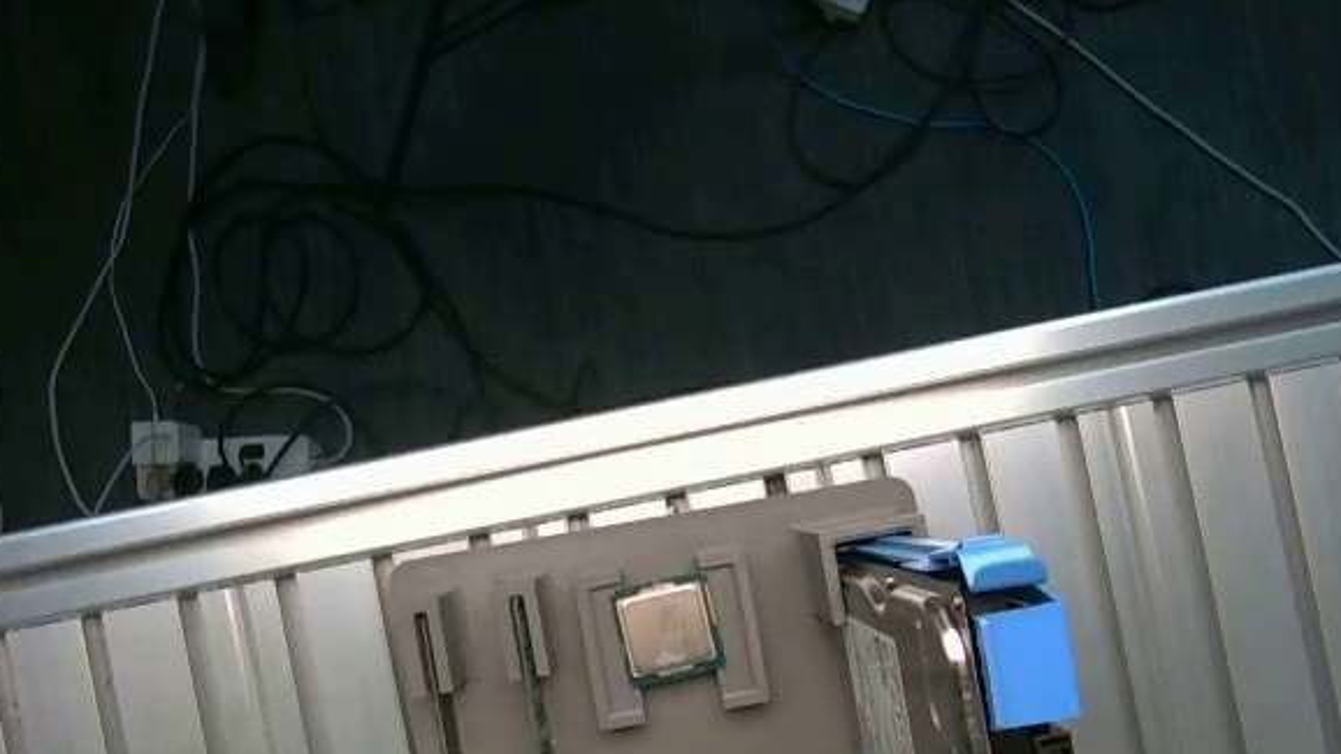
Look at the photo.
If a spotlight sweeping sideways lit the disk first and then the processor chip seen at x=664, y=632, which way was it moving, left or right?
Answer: left
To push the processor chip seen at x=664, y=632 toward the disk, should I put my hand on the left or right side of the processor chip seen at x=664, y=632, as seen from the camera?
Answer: left
